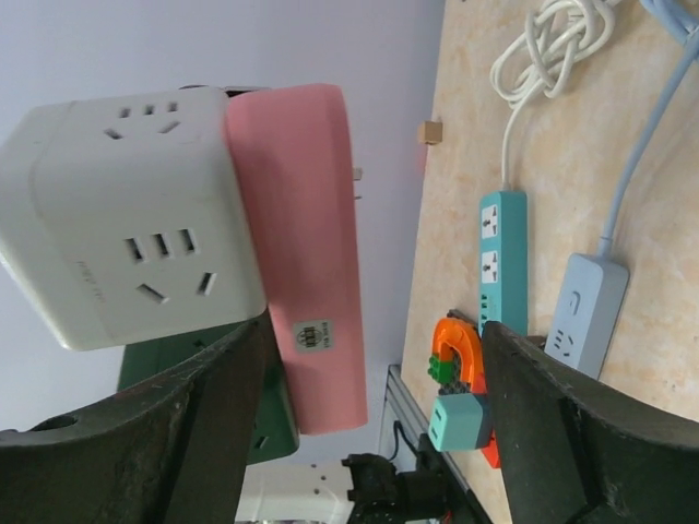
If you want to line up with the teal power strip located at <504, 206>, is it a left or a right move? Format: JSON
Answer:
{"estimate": "right"}
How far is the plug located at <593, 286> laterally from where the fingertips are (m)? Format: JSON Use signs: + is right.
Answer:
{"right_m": 0.163}
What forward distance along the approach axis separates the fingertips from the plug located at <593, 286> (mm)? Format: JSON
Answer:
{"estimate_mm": 140}
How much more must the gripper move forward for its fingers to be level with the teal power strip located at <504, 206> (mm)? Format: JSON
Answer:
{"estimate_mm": 284}
